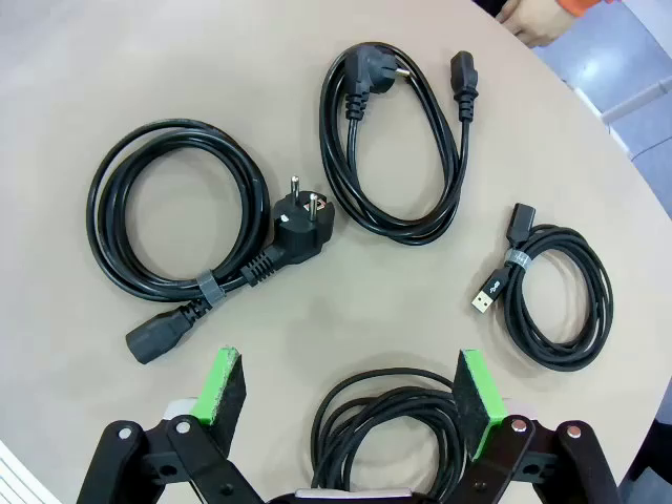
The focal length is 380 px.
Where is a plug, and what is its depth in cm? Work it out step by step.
Location: (305, 214)
Endpoints: (266, 277), (319, 194)
Apparent size = √((319 − 266)² + (277 − 194)²) = 98 px
Physical size ≈ 6.1 cm
Distance = focal length × physical size / apparent size = 380 × 6.1 / 98 = 23.7 cm
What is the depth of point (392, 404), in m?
0.236
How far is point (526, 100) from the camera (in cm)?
30.6
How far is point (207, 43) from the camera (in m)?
0.260
